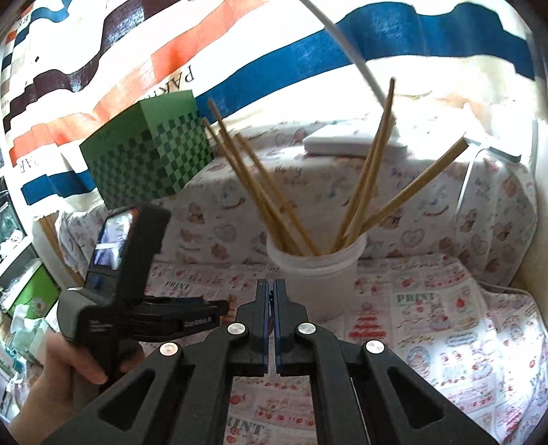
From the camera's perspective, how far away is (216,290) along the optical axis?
0.297 m

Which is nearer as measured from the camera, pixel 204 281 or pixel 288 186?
pixel 288 186

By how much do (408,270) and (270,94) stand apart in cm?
32.0

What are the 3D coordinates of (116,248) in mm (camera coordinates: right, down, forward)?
(-109, 17, 122)

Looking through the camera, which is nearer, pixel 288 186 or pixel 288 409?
pixel 288 409

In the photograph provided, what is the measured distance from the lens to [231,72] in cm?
28.2

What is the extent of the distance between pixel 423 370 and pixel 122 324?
0.824 feet

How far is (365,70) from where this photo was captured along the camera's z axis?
6.99 inches

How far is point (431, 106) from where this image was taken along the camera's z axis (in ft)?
0.855

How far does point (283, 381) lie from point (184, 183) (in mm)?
265

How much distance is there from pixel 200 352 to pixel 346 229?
167 mm

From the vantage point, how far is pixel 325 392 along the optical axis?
0.152 feet

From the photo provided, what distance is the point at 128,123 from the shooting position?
0.669 feet

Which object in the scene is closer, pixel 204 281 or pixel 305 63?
pixel 305 63

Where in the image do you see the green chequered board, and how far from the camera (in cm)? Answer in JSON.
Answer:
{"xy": [148, 155], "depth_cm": 22.8}

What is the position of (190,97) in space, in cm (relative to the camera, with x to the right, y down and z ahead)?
(-13.0, -19.9, 28.6)

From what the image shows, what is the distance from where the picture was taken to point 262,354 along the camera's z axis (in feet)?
0.227

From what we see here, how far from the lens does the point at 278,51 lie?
24.4 centimetres
